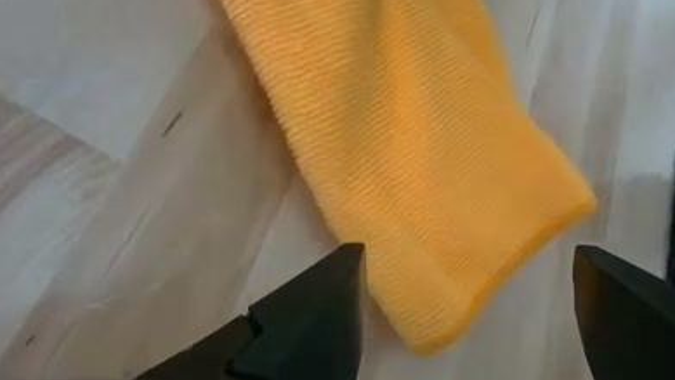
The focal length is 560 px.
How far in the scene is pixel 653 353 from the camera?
0.233 ft

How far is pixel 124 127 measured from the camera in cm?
14.9

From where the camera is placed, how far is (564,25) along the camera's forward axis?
0.906ft

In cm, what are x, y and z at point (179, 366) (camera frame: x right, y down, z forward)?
(-1.7, 1.9, 6.5)

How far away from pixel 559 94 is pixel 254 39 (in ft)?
0.55

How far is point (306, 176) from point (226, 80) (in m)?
0.04

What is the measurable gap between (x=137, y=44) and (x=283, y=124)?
4.3cm

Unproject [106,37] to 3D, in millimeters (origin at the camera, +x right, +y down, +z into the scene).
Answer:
(-57, -39, 149)

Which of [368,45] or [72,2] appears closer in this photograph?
[72,2]

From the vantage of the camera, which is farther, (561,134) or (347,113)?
(561,134)

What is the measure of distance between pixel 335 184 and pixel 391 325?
0.170ft

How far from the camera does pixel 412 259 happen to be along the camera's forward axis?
180mm

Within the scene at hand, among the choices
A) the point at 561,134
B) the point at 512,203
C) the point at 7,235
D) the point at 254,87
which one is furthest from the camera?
the point at 561,134

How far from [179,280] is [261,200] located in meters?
0.03

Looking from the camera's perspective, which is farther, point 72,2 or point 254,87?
point 254,87

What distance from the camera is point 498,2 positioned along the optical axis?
0.808 ft

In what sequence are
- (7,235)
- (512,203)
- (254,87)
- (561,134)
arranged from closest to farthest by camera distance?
1. (7,235)
2. (254,87)
3. (512,203)
4. (561,134)

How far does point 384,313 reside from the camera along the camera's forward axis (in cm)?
18.4

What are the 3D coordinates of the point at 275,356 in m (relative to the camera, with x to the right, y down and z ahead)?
(-0.007, 0.019, 0.066)

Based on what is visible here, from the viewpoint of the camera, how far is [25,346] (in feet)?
0.43

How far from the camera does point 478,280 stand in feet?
0.63

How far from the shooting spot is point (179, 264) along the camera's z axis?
0.501ft
